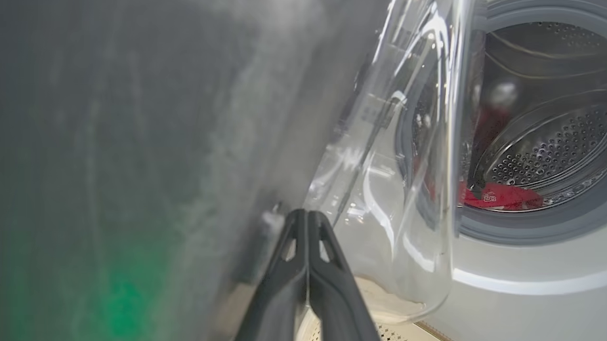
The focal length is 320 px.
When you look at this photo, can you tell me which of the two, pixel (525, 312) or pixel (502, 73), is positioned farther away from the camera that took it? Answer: pixel (502, 73)
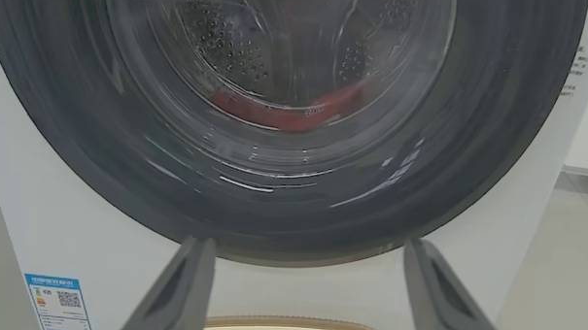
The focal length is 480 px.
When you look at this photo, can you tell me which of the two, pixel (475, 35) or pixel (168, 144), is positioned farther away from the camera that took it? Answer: pixel (168, 144)
